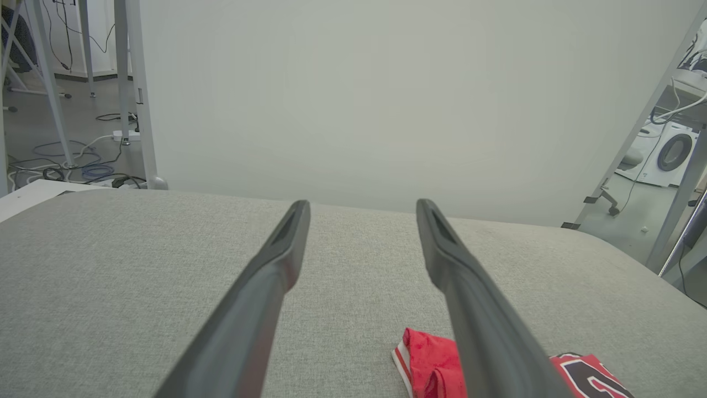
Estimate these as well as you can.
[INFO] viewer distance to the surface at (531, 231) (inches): 22
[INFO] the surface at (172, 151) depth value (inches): 26
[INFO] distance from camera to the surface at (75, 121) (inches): 61
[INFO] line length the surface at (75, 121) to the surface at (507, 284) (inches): 90
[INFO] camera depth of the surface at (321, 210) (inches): 18
